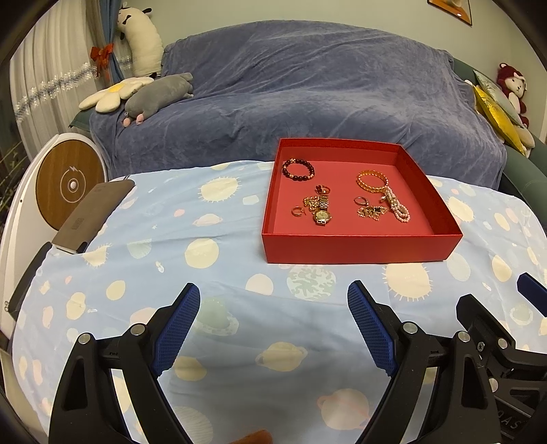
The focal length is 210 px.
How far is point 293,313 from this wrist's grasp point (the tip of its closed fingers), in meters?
0.081

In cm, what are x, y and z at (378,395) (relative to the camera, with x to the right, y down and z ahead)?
(9.2, 14.7, 12.7)

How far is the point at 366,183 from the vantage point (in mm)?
332

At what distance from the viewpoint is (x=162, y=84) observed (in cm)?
81.7

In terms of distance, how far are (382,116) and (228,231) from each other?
755 millimetres

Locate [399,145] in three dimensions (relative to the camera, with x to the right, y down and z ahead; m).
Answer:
(0.241, -0.163, 0.336)

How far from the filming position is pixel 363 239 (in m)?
0.196

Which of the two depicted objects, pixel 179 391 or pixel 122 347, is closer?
pixel 122 347

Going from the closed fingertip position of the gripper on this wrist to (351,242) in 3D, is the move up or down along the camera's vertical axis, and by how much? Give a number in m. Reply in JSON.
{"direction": "up", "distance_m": 0.022}

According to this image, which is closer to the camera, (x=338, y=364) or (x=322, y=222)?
(x=338, y=364)

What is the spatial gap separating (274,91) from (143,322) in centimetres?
106.6

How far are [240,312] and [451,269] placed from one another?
0.887 feet

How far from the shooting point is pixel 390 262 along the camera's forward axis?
222 millimetres

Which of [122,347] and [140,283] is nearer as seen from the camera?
[122,347]

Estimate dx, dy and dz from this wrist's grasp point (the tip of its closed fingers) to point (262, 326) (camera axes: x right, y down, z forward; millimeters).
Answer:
(-11, 57, 55)

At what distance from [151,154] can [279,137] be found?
594mm

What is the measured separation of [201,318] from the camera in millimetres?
192

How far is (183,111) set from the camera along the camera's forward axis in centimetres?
78.6

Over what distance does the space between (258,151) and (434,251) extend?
28.06 inches

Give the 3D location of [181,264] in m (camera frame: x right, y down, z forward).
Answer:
(-0.114, 0.043, 0.241)

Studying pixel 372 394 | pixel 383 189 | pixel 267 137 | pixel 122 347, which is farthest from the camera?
pixel 267 137

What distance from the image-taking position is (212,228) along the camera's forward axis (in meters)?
0.280

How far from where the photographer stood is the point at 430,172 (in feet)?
2.258

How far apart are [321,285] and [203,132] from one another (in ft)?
2.548

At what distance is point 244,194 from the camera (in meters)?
0.329

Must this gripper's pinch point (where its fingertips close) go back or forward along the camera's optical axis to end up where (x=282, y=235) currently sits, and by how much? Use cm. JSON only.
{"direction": "forward", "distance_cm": 7.2}

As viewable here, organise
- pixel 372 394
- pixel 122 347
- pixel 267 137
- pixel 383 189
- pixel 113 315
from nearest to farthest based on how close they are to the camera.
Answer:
pixel 122 347 → pixel 372 394 → pixel 113 315 → pixel 383 189 → pixel 267 137
